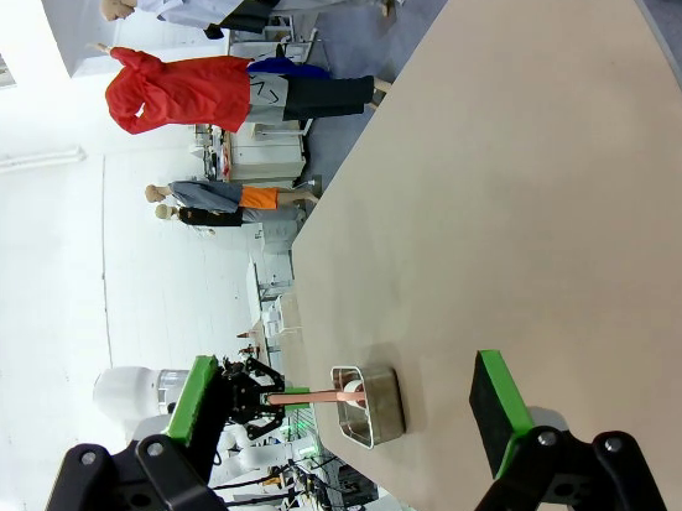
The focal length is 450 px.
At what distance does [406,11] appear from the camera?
2.131 metres

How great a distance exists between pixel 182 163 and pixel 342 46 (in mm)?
3322

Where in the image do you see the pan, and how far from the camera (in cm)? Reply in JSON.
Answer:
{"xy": [370, 403], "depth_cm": 61.1}

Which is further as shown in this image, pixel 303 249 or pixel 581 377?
pixel 303 249

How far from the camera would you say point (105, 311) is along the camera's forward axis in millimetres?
4831

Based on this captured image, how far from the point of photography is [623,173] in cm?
24.9

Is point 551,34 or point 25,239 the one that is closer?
point 551,34

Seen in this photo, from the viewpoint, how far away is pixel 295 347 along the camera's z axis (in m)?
2.472

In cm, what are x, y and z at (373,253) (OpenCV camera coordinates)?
(5.0, -0.4, 69.2)

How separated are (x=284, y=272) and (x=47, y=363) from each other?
3.118 metres

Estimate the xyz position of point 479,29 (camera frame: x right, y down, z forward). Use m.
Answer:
(0.129, -0.213, 0.371)

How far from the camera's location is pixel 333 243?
895 millimetres

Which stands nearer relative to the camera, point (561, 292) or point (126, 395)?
point (561, 292)

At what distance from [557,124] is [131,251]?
5.557 metres

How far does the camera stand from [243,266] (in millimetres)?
5597

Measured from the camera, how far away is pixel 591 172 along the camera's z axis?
0.276 m

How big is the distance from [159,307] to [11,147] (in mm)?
2877

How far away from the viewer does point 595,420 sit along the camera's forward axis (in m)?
0.283
